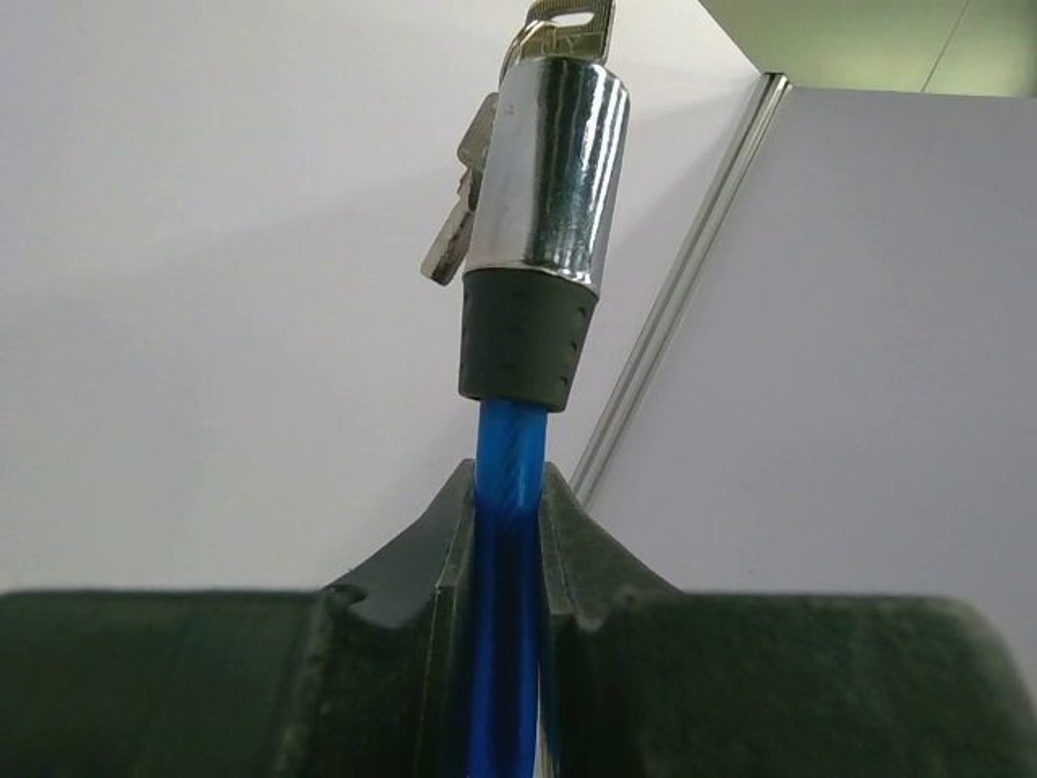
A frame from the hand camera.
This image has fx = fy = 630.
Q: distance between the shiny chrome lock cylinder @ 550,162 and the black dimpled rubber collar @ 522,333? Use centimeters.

2.9 cm

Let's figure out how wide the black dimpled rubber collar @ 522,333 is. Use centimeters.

2.1 cm

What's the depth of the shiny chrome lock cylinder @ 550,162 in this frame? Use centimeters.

10.5 cm

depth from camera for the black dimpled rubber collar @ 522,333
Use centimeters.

10.5 cm

